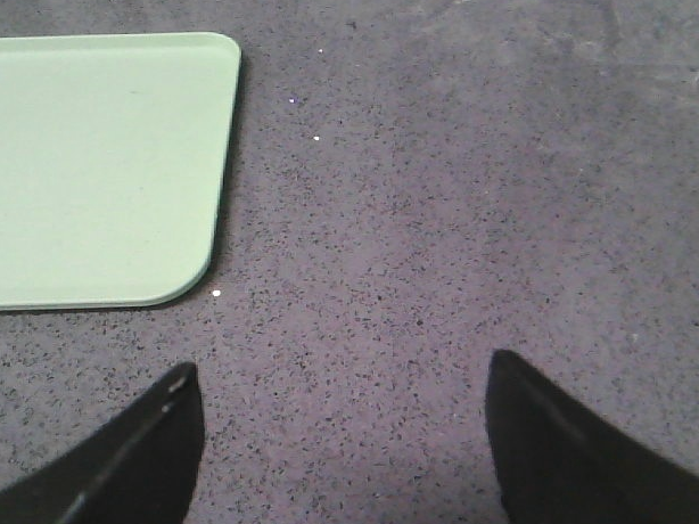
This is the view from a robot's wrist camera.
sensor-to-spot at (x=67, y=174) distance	38.1 cm
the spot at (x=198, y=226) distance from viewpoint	34.9 cm
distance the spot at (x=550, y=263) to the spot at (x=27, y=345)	29.8 cm
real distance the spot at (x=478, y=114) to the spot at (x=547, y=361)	20.1 cm
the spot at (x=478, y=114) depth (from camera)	41.6 cm
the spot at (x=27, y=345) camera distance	30.6 cm
